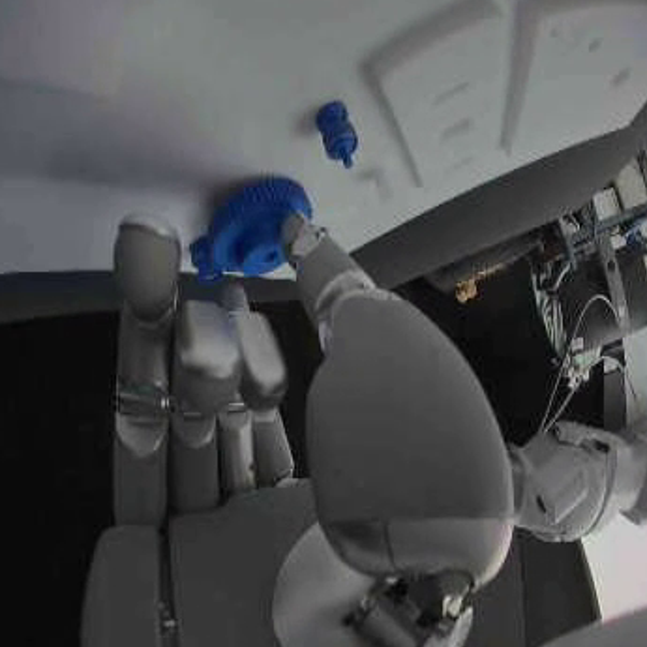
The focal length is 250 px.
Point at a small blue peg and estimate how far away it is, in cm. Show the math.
Location: (338, 130)
Endpoints: (326, 104), (350, 167)
Size in the image = √((350 − 326)² + (167 − 104)²) = 67 px
Actual size ≈ 2.3 cm
Distance from the camera = focal length × actual size / size in the image = 250 × 2.3 / 67 = 8.6 cm
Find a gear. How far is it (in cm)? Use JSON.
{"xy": [244, 229], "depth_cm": 12.3}
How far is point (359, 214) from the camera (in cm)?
18.1
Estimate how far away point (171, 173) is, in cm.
9.0
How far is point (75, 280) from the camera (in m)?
0.133
